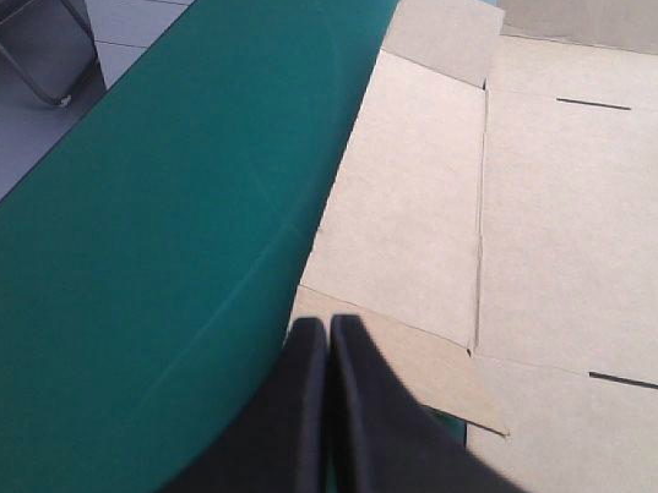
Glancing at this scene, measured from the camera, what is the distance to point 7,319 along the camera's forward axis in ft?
1.055

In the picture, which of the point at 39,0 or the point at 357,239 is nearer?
the point at 357,239

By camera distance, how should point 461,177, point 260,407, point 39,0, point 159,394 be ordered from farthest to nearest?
point 39,0, point 461,177, point 159,394, point 260,407

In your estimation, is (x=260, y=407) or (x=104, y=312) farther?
(x=104, y=312)

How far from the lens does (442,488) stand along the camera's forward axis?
0.216 ft

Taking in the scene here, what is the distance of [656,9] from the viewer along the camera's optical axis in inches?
21.50

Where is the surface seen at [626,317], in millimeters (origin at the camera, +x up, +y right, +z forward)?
(-37, 158, 331)

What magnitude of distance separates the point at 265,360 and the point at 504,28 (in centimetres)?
43.3

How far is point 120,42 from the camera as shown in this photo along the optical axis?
1.529 m

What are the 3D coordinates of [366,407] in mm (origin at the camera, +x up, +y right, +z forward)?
(-22, 5, 85)

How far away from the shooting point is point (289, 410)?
0.276ft

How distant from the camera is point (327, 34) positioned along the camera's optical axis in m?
0.576

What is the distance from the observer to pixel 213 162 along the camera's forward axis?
424mm

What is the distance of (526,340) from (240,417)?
0.857 feet

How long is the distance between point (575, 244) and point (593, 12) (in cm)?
30.3

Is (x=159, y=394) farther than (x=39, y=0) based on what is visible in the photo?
No

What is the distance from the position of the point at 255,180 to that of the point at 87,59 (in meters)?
1.929

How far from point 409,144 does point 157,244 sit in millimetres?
189

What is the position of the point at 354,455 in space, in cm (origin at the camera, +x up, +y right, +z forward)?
(-2.4, 0.3, 7.3)

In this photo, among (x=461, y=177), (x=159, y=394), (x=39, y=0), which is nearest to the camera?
(x=159, y=394)

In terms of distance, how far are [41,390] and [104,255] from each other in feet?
0.295

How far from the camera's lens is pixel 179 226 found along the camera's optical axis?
37.5cm

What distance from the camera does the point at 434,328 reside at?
31.9 centimetres
